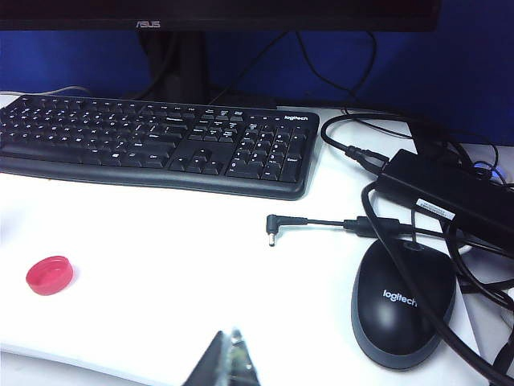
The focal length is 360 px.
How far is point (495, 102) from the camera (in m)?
0.56
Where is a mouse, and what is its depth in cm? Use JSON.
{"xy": [401, 310], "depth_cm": 22.4}
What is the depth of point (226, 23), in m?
0.41
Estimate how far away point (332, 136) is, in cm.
50.1
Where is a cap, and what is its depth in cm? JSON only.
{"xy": [50, 274], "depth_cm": 29.2}
